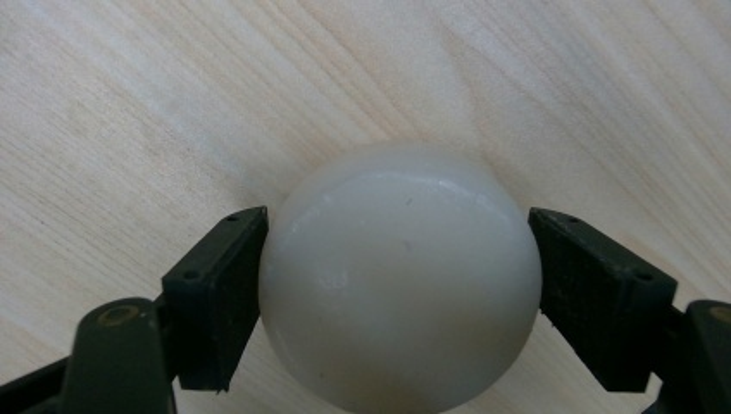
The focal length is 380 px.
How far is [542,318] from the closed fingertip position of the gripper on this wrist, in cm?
6.0

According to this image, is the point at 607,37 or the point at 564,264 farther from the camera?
the point at 607,37

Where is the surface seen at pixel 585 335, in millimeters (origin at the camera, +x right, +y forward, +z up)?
(44, 74, -26)

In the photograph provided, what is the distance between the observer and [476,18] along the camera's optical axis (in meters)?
0.10

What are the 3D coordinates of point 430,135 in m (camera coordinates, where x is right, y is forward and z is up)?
(0.019, 0.109, 0.021)

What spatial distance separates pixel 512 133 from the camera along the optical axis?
0.11m

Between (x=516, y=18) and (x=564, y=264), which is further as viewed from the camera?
(x=516, y=18)

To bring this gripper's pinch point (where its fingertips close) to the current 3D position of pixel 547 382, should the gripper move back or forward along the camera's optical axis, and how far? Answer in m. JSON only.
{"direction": "forward", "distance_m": 0.019}

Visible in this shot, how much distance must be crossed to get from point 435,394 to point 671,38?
0.382 feet

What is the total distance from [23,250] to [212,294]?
90mm

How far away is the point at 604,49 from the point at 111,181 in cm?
14.6

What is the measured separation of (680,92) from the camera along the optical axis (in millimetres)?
110

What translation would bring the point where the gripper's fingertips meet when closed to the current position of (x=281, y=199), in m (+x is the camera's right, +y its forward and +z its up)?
(-0.034, -0.001, 0.009)

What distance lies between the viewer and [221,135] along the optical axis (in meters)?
0.11

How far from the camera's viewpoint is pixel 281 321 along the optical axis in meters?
0.08

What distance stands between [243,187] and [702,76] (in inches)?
5.43

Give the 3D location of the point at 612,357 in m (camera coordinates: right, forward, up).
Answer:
(0.046, 0.069, -0.028)

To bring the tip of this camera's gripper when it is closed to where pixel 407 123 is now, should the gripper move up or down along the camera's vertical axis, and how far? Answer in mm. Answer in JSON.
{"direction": "up", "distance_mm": 30}

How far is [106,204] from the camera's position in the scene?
0.358 ft

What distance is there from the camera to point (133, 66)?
100mm

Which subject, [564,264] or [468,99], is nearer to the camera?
[564,264]

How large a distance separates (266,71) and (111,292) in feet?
0.27

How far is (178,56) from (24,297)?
89 mm

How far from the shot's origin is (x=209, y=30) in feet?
0.33

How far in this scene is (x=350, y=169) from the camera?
73 mm
